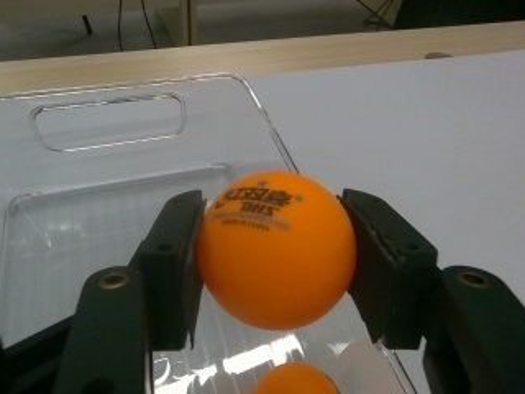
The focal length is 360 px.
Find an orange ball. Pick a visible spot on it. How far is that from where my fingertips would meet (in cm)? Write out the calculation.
Where the fingertips would meet: pixel (268, 220), depth ≈ 11.4 cm
Orange ball: pixel (294, 378), depth ≈ 14.2 cm
Ahead = object depth − fingertip depth = 14.2 − 11.4 = 2.8 cm
Right of the fingertips ≈ 1.3 cm
Down from the fingertips ≈ 6.5 cm
Straight-line distance = √(ahead² + right² + down²) = √(2.8² + 1.3² + 6.5²) = 7.2 cm
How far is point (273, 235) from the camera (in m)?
0.069
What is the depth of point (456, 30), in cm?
49.9
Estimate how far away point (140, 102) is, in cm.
30.6
